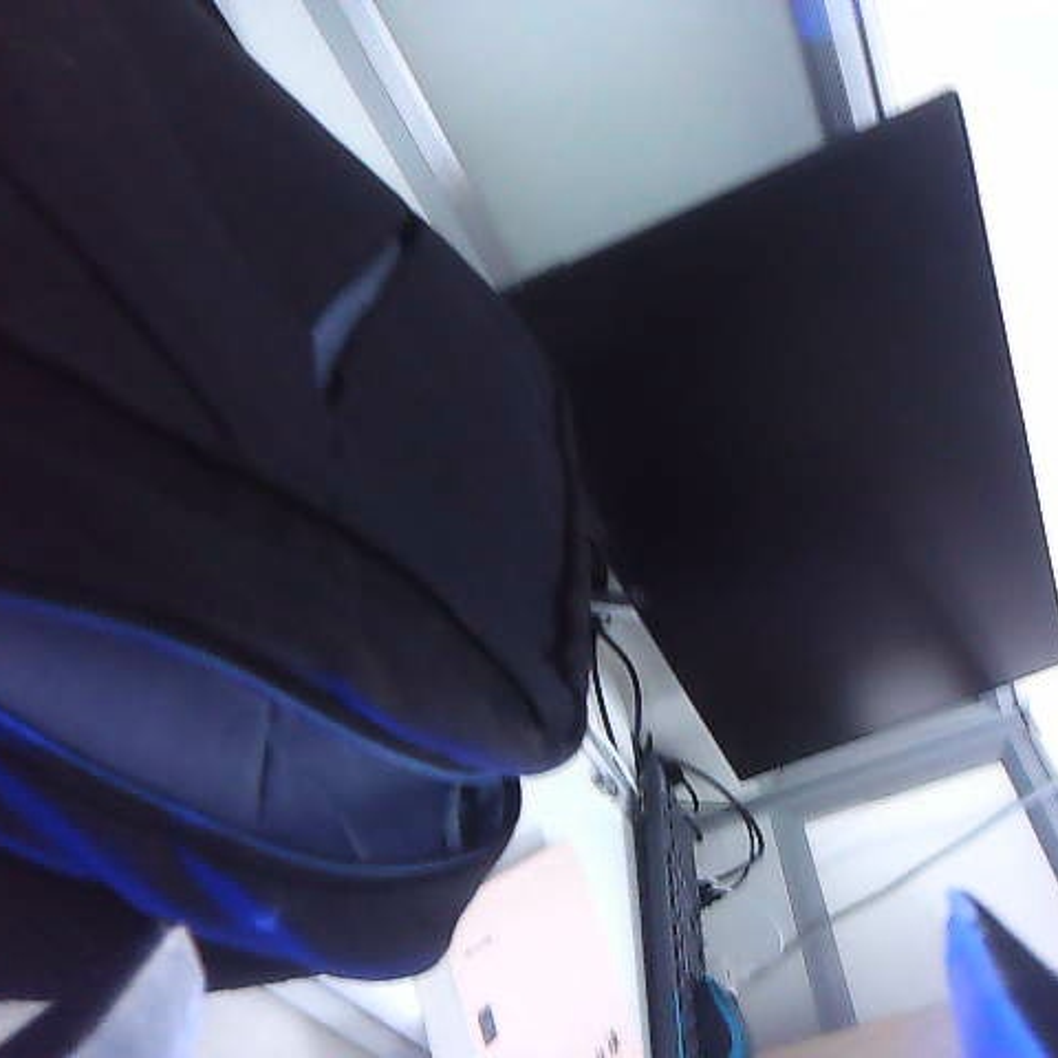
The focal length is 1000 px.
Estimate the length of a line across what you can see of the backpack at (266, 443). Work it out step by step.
Real span ~ 31.7 cm
Opposite edges: (266, 76), (266, 981)
Span in pixels = 981 - 76 = 905 px
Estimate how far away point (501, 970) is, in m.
0.50
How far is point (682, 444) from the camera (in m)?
0.69
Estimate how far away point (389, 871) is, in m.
0.33
